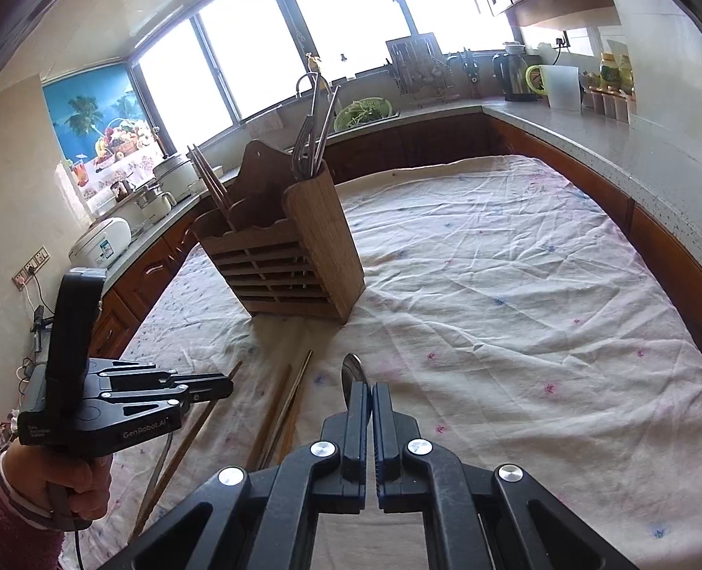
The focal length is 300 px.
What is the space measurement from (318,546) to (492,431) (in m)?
0.13

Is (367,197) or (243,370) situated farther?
(367,197)

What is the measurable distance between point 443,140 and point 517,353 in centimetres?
112.6

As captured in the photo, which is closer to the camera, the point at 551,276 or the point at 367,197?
the point at 551,276

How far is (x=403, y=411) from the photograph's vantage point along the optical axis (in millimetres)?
192

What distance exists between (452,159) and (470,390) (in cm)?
116.5

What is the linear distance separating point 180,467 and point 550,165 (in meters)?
0.81

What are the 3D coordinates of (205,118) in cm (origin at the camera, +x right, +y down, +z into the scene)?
(-111.4, -129.6, 181.7)

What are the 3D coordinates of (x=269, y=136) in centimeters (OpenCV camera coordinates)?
(-52.6, -95.8, 168.5)

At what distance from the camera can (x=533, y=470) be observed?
124 millimetres

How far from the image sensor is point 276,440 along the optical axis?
0.20 m

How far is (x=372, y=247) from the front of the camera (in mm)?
380

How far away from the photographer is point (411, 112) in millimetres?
1156

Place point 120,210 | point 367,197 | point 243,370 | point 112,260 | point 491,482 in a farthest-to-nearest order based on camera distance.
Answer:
point 120,210 → point 112,260 → point 367,197 → point 243,370 → point 491,482

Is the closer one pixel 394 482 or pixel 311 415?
pixel 394 482

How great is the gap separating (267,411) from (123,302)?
1.09 m

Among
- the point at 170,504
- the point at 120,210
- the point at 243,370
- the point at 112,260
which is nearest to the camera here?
the point at 170,504

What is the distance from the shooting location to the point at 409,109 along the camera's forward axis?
1272mm

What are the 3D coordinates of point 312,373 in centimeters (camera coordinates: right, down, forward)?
(-3.4, 7.6, 25.0)

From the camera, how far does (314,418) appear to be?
0.21 m

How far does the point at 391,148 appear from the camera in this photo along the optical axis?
1143 millimetres

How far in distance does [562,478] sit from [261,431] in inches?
8.85

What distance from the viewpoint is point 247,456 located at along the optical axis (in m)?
0.20
